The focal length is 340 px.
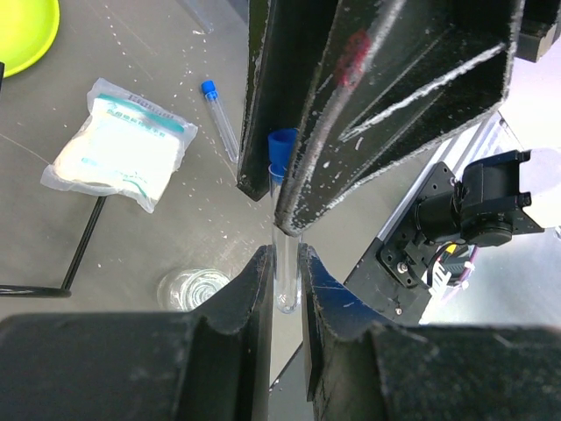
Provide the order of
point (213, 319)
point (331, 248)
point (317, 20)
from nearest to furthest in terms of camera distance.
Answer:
point (213, 319) → point (317, 20) → point (331, 248)

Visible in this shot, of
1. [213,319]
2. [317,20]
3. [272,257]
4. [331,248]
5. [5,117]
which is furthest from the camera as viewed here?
[331,248]

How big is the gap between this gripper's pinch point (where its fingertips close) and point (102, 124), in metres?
0.21

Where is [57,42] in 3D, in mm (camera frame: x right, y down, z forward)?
(-200, -148, 298)

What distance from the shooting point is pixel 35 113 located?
0.918ft

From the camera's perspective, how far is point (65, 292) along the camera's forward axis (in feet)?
0.73

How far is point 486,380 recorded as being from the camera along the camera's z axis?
0.03 meters

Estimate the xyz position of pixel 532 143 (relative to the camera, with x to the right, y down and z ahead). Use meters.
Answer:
(0.455, -0.124, 0.622)

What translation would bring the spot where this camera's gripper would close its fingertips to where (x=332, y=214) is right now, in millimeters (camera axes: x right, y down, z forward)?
(55, -15, 255)

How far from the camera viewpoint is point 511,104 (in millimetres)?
602

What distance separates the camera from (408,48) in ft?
0.28

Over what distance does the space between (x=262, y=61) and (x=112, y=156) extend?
0.21m

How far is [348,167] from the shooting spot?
104 mm

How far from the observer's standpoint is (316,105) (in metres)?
0.09

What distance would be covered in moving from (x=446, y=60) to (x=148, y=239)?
0.28 metres

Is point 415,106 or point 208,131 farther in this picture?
point 208,131

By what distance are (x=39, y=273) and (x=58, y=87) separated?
0.517 ft

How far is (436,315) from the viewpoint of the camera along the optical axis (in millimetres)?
446

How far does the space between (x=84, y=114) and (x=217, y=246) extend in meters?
0.17

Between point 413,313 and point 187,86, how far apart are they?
1.221 ft

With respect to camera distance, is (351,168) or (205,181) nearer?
(351,168)

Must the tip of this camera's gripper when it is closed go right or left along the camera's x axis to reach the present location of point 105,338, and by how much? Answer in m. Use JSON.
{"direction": "left", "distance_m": 0.018}

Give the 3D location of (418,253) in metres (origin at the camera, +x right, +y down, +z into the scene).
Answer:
(0.173, 0.054, 0.442)

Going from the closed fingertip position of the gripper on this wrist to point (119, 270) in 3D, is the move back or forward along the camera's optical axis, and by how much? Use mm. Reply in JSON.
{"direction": "forward", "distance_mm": 138}

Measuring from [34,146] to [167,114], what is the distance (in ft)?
0.37

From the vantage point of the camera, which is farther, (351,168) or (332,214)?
(332,214)

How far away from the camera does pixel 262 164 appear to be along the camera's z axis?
0.12 m
